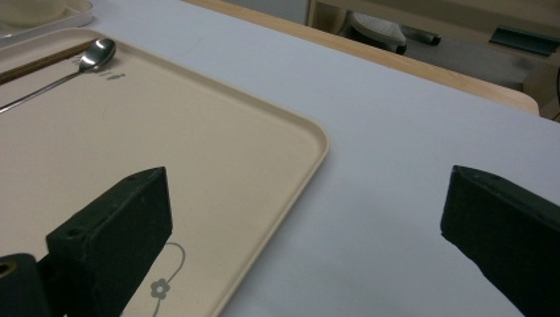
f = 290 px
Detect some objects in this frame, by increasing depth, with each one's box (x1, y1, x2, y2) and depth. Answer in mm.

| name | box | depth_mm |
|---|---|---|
| beige tray | [0, 29, 329, 316] | 245 |
| brown chopstick | [0, 38, 96, 85] | 321 |
| metal spoon | [0, 38, 116, 114] | 324 |
| office chair | [349, 12, 441, 54] | 1645 |

